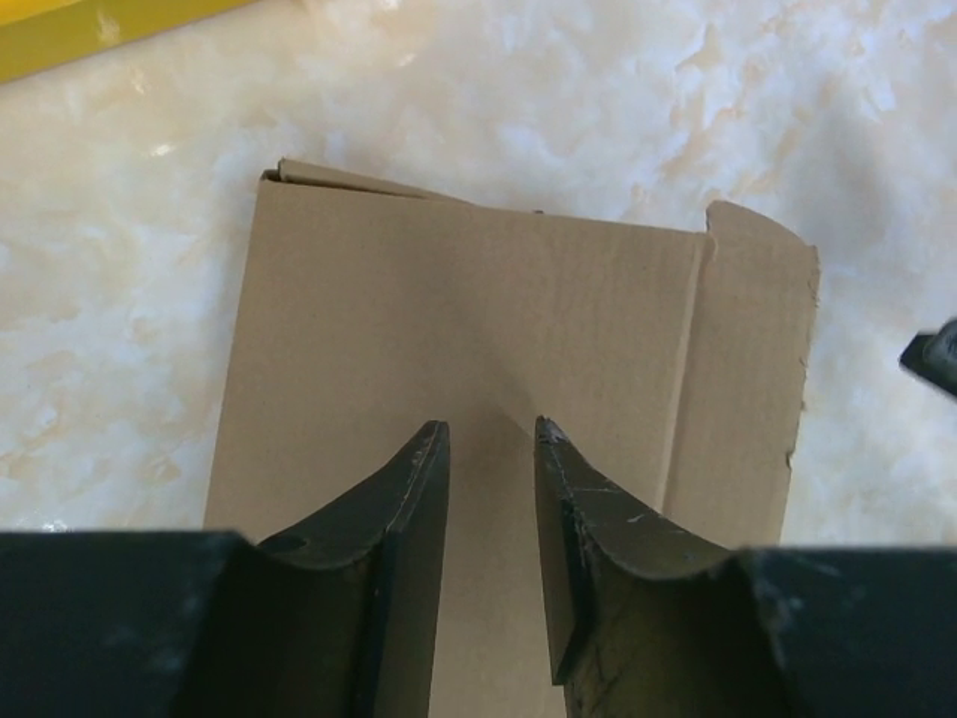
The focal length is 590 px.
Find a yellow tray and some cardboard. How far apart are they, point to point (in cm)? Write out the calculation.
Yellow tray: pixel (45, 33), depth: about 16.8 cm
Cardboard: pixel (399, 307), depth: about 16.9 cm
Offset in the image plane: about 13.0 cm
Depth offset = 16.9 - 16.8 = 0.1 cm
Total distance = sqrt(offset in the image plane^2 + depth offset^2) = sqrt(13.0^2 + 0.1^2) = 13.0 cm
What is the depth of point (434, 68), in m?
0.223
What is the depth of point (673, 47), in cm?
24.9
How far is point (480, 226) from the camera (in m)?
0.166
